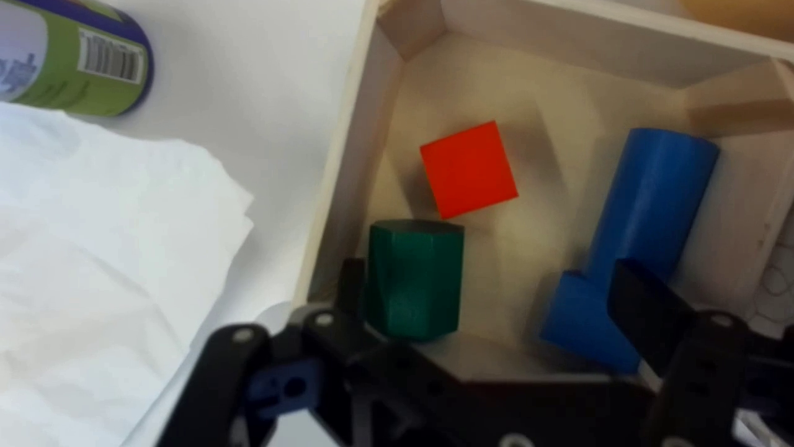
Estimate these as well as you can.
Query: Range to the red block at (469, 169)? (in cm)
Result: 17.5 centimeters.
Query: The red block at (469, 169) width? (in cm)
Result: 3.1 centimeters.
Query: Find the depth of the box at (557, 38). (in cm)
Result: 16.8 centimeters.
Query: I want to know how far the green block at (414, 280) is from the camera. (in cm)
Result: 17.1 centimeters.
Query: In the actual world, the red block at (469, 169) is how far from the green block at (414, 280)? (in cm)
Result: 4.7 centimeters.
